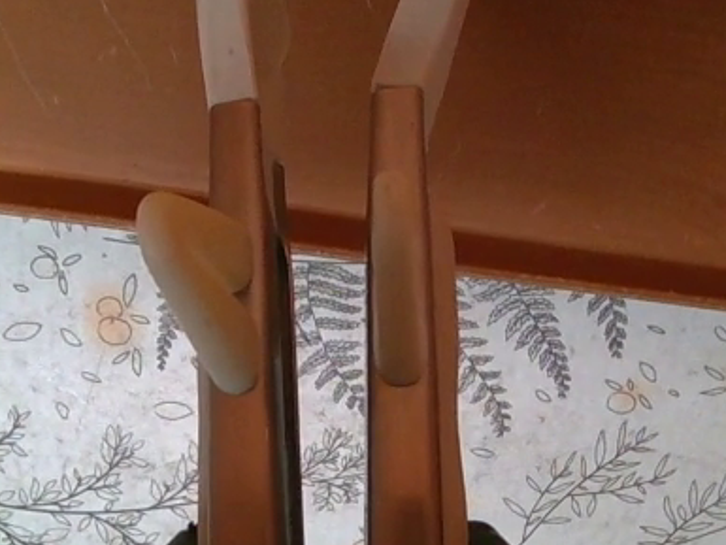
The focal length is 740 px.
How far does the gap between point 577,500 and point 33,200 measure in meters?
0.17

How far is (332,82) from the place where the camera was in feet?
0.58

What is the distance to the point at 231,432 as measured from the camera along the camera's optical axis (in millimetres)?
80

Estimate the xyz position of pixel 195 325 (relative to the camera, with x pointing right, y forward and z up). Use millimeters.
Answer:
(-19, 80, -6)

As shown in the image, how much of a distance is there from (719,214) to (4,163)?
0.583 feet

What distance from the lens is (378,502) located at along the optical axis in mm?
77

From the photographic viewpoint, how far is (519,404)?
0.661 feet

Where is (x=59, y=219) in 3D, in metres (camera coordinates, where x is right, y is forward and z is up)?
(-0.070, 0.167, 0.012)

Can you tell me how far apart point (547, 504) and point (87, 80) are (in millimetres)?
166

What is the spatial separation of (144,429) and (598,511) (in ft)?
0.43

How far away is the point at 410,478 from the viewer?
0.08m

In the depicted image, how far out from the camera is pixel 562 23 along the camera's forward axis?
6.99 inches

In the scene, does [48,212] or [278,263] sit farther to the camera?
[48,212]

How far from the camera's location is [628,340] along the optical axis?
200 millimetres

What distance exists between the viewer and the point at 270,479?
3.09 inches

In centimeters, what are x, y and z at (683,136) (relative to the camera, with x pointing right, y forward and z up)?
(7.8, 18.6, 3.3)

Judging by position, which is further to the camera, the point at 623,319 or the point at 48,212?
the point at 623,319

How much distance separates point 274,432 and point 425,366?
0.02 meters

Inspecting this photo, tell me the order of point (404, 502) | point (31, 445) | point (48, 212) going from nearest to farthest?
point (404, 502)
point (48, 212)
point (31, 445)

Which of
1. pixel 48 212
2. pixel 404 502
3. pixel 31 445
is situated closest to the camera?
pixel 404 502

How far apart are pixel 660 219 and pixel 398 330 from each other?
0.430 ft

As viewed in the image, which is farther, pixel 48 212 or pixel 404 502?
pixel 48 212

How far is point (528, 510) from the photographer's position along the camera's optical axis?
0.21 m
